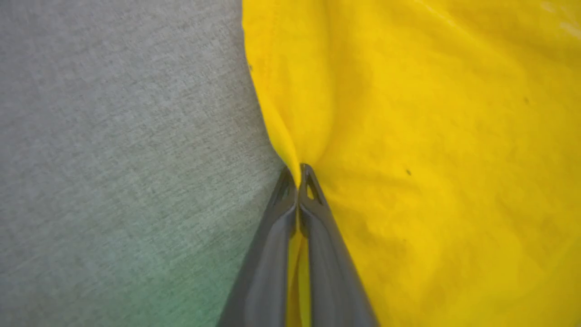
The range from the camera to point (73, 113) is 0.081 meters.
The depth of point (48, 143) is 0.077 meters.
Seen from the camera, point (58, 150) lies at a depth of 0.078 meters.
